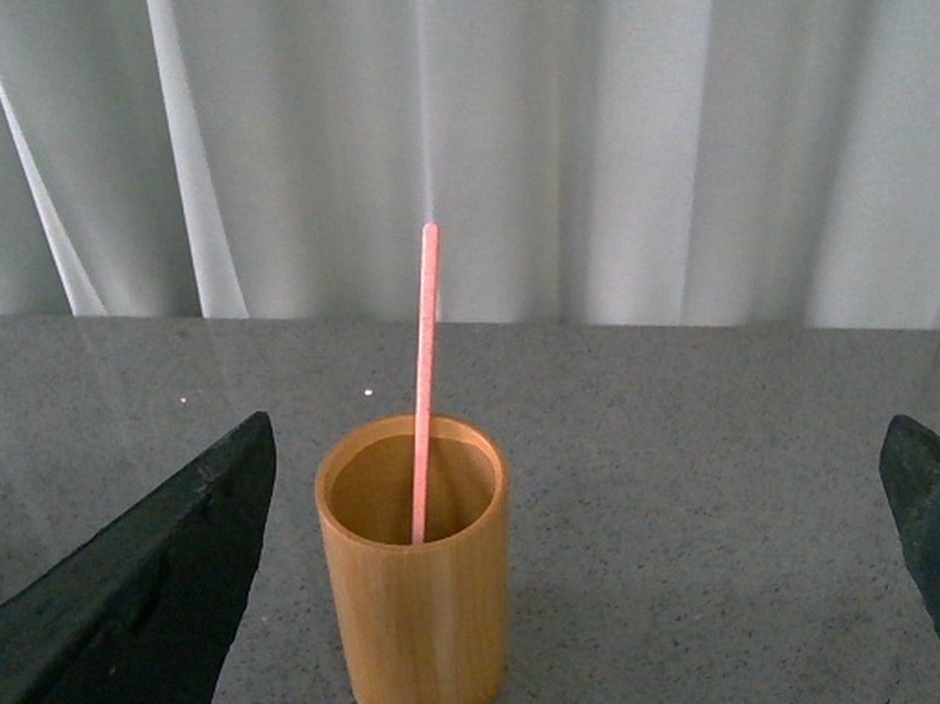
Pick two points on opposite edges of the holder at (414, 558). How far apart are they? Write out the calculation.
True size ≈ 7.5 cm
Edge pixels: (328, 560), (507, 557)
Apparent size = √((507 − 328)² + (560 − 557)²) = 179 px
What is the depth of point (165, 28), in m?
0.505
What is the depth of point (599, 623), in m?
0.393
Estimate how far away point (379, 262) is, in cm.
66.4
